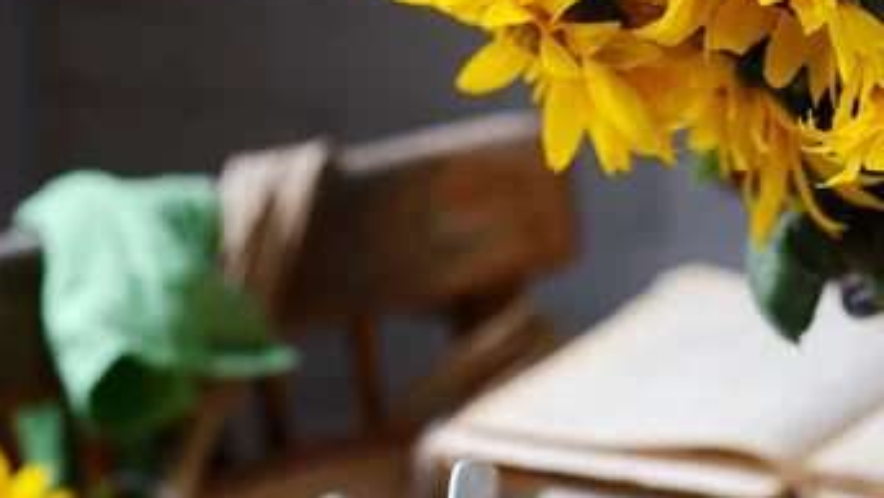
how far between the folded cloth at column 140, row 298 and the book page at column 617, row 468
Report lengths in meters. Round it.
around 0.3m

Seen from the camera, which is farther off, the book page at column 617, row 468 or the folded cloth at column 140, row 298?
the folded cloth

